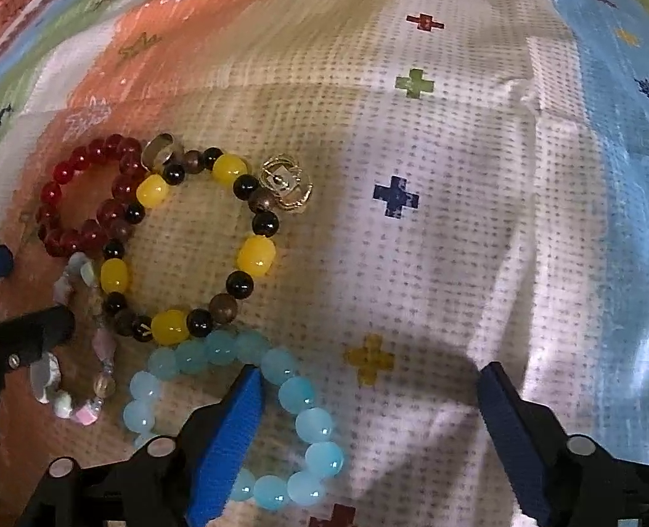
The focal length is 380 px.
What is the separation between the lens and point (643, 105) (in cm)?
13.8

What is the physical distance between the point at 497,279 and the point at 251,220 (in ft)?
0.298

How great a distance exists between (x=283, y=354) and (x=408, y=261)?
51 mm

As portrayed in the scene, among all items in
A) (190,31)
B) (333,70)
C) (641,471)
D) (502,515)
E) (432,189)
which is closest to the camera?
(641,471)

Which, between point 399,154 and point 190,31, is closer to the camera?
point 399,154

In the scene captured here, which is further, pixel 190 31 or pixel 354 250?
pixel 190 31

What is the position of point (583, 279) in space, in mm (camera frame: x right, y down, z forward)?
(93, 5, 113)

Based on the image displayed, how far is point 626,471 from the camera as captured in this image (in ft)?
0.180

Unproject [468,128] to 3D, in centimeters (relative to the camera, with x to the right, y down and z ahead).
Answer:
(5.7, -5.6, 14.1)

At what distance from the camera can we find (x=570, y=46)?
0.154 meters

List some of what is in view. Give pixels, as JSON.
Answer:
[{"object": "pale blue bead bracelet", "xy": [278, 366]}]

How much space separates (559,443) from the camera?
0.219ft

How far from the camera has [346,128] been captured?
14.7cm

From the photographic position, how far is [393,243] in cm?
12.8

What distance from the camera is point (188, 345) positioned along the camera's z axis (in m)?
0.121

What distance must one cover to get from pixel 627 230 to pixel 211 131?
0.602ft

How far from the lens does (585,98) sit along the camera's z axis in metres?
0.140
